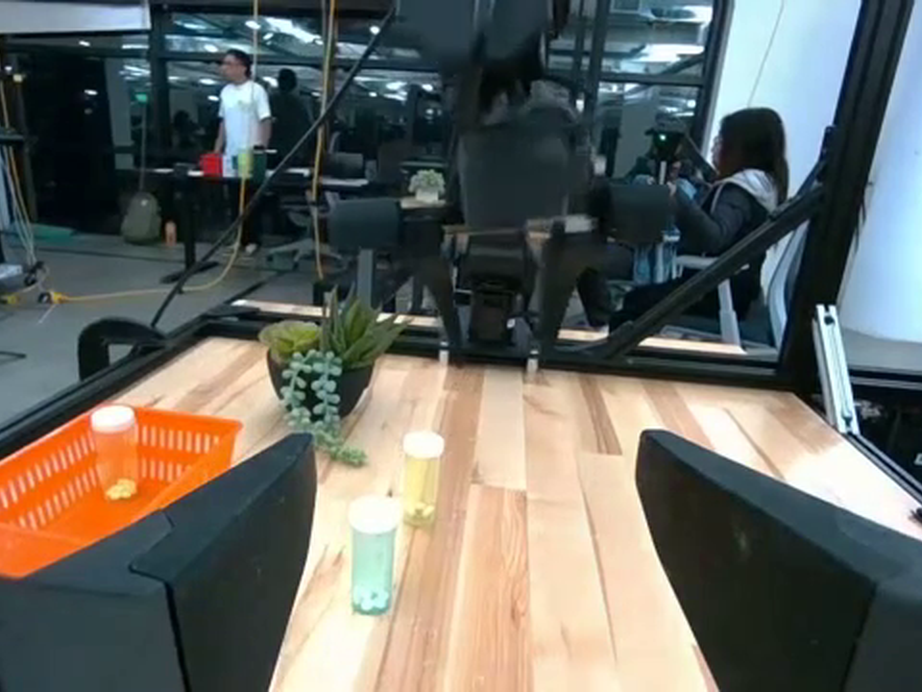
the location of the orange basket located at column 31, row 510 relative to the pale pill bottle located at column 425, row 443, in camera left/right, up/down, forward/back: 24 centimeters to the left, 4 centimeters down and 4 centimeters back
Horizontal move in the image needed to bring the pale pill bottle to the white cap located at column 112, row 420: left.
